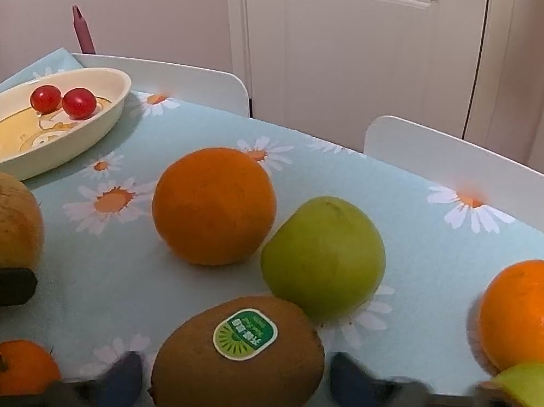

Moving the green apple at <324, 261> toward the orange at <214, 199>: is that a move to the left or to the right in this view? Left
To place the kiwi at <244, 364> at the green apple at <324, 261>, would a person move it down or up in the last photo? Up
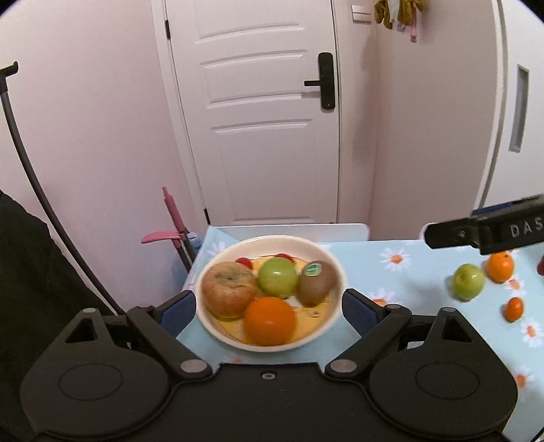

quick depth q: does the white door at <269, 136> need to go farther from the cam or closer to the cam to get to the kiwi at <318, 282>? Closer
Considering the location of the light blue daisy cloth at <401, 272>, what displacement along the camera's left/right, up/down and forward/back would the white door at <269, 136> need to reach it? 8.2 inches to the right, then 21.2 inches down, then 32.1 inches back
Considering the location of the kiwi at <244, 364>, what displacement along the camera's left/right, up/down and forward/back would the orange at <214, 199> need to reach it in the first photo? 0.5 inches to the right, then 2.4 inches down, then 2.1 inches back
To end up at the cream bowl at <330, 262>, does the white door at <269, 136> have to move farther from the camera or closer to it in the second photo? Closer
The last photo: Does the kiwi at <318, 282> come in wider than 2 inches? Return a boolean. True
